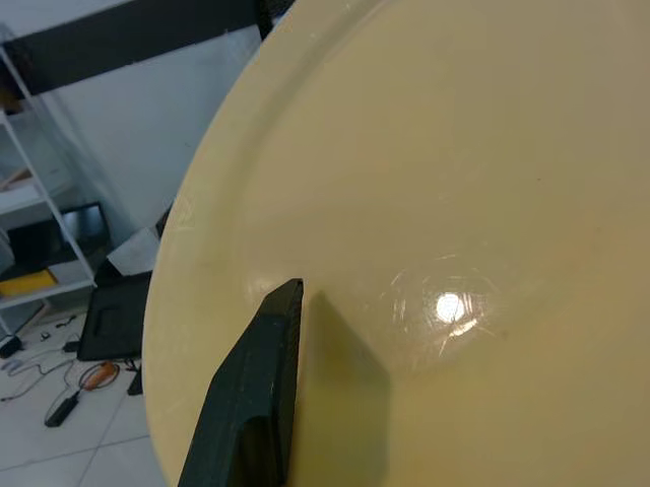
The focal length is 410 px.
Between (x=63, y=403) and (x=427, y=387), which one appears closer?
(x=427, y=387)

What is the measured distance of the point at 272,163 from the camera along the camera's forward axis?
0.446 ft

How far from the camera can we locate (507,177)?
10.0cm

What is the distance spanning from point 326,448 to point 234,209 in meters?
0.081

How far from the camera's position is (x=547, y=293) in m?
0.091

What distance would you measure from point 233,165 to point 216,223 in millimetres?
20

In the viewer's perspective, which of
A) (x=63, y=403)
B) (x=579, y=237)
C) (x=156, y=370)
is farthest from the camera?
(x=63, y=403)

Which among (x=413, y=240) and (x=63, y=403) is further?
(x=63, y=403)

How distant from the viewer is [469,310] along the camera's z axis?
0.320ft

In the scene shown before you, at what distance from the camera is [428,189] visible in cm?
11.0

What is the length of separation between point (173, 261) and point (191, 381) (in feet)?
0.134

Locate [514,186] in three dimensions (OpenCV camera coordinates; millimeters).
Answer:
(46, -13, 99)

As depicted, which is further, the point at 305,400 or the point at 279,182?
the point at 279,182

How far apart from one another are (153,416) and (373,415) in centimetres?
6.8

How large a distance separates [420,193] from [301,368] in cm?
5.5

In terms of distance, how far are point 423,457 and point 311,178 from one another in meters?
0.082

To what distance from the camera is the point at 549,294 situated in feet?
0.296

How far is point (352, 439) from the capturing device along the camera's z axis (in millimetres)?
88

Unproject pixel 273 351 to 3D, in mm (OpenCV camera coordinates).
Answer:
(-10, 22, 81)

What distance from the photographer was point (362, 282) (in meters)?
0.113

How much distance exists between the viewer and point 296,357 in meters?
0.092

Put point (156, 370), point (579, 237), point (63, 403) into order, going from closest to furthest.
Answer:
point (579, 237) < point (156, 370) < point (63, 403)

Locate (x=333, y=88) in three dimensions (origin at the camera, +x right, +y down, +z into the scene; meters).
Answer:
(0.002, -0.047, 0.129)
